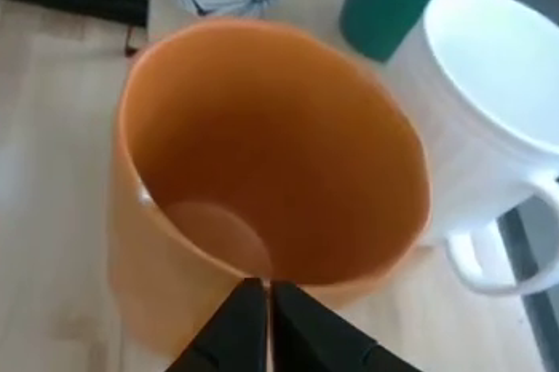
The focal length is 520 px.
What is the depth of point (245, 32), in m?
0.149
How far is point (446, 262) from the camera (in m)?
0.259
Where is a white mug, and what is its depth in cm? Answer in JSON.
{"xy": [507, 99], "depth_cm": 18.4}
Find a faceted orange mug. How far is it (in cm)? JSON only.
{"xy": [272, 189], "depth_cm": 18.5}
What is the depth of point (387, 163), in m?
0.150
